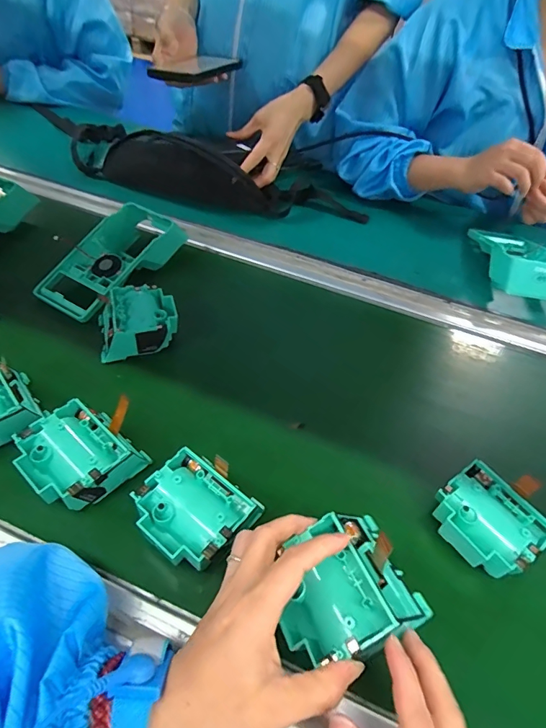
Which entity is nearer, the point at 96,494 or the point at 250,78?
the point at 96,494

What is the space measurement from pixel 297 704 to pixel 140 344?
32.3 cm

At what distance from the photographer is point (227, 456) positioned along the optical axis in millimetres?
391

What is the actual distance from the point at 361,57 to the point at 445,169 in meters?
0.229

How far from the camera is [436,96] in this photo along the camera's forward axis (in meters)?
0.642

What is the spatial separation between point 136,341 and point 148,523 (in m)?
0.186

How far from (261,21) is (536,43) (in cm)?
39.8

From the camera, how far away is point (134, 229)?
565mm

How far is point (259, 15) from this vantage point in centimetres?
62.7

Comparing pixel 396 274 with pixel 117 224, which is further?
pixel 396 274

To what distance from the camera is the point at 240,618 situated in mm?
223

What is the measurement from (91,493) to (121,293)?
22.3 cm

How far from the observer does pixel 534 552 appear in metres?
0.303

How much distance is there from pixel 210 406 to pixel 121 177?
444 mm

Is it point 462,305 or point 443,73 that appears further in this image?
point 443,73

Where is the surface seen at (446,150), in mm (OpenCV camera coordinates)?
(283, -349, 683)

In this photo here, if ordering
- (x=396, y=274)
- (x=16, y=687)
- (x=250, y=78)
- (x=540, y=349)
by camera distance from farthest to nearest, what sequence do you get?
(x=250, y=78) → (x=396, y=274) → (x=540, y=349) → (x=16, y=687)

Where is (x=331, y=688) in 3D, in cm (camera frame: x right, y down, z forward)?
(3.0, 16.7, 21.5)

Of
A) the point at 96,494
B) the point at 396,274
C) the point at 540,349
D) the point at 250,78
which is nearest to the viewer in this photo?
the point at 96,494

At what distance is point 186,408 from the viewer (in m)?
0.413

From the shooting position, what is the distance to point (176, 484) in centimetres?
31.1

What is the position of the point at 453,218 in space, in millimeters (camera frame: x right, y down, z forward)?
(311, -251, 720)

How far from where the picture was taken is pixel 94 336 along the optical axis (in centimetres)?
48.5
